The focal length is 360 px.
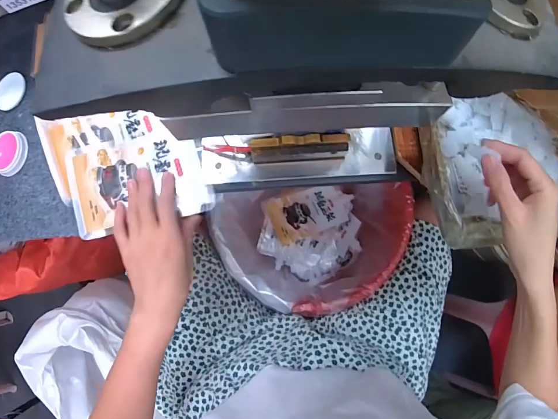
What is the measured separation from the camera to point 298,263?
74.6cm

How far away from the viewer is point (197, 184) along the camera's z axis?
1.253 ft

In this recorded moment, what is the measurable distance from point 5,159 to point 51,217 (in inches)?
4.26

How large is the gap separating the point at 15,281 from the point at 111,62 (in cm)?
60.1

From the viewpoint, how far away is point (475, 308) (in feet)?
2.33

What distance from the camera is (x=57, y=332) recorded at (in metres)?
0.53

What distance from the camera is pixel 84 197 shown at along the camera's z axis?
363mm

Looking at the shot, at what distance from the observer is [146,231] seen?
1.142 feet

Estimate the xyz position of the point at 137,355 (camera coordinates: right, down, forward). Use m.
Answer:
(-0.136, 0.147, 0.313)

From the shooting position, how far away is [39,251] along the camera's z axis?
1.766 ft

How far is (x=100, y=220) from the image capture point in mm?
368

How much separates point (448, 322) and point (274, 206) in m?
0.67

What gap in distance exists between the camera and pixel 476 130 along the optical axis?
1.112 ft

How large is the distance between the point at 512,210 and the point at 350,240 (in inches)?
18.93

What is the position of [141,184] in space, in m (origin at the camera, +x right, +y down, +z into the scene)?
(-0.147, -0.027, 0.365)

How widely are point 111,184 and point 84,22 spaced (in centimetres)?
29.0

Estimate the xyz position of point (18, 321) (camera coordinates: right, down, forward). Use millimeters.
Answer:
(-956, 437, 1029)
